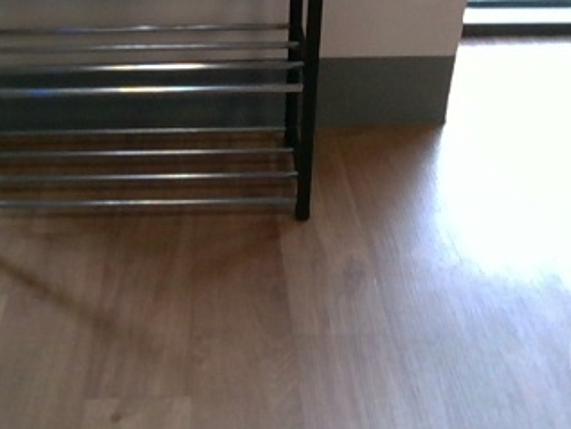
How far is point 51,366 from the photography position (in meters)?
0.76

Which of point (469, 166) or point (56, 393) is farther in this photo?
point (469, 166)

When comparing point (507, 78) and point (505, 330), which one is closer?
point (505, 330)

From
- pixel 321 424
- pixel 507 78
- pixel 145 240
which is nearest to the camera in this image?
pixel 321 424

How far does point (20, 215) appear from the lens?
96.4 cm

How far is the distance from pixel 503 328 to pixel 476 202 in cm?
24.3

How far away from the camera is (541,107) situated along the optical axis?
1272 mm

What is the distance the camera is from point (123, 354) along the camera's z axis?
78.6 centimetres

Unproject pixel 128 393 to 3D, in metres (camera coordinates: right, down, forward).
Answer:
(-0.163, 0.185, 0.743)

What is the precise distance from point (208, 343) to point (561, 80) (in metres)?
0.90

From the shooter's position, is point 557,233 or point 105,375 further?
point 557,233

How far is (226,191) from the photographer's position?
3.430 ft

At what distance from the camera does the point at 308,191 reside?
3.212 ft

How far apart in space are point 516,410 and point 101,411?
0.42 m

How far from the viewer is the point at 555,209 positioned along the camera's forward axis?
1036mm

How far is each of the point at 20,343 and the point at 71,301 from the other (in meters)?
0.08

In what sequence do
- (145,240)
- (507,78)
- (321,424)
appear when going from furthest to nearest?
(507,78)
(145,240)
(321,424)

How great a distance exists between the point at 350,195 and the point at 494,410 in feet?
1.25

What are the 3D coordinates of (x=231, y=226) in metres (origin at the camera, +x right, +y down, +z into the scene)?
(-0.074, 0.015, 0.972)

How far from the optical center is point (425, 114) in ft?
3.90

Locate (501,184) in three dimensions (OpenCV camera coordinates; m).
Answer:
(0.313, -0.045, 1.078)

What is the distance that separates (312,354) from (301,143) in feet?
0.91

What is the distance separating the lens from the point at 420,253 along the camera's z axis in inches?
37.26
